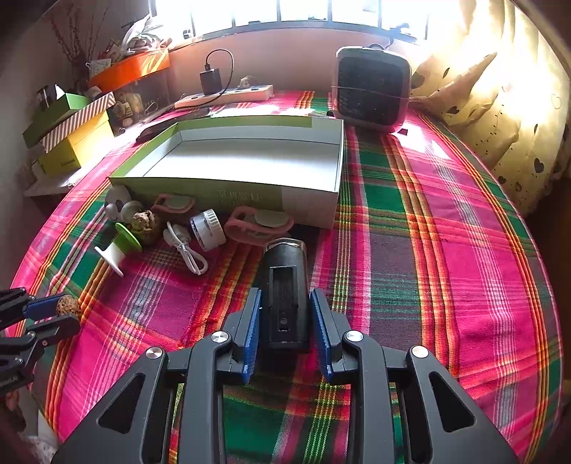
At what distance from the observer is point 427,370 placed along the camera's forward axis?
54mm

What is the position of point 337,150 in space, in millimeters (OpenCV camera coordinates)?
(64, -105, 239)

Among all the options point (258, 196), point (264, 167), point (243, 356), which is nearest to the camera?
point (243, 356)

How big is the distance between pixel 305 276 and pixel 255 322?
0.130 feet

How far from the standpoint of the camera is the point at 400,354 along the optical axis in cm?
6.9

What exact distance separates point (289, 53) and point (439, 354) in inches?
27.05

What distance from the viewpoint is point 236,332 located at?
82mm

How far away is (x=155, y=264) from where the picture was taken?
0.152 metres

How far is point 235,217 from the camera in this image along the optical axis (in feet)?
0.499

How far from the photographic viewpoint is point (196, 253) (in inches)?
5.78

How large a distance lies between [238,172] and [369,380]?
21.4 centimetres

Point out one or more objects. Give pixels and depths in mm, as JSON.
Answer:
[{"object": "black cylinder", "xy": [285, 292], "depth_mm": 110}]

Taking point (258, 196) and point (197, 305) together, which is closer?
point (197, 305)

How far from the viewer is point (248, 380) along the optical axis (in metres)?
0.066

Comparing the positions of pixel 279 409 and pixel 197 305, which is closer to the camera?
pixel 279 409

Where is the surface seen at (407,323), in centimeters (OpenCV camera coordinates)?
(7.7, 5.2, 11.4)

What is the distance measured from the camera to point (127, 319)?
4.81 inches

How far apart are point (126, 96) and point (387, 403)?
783mm
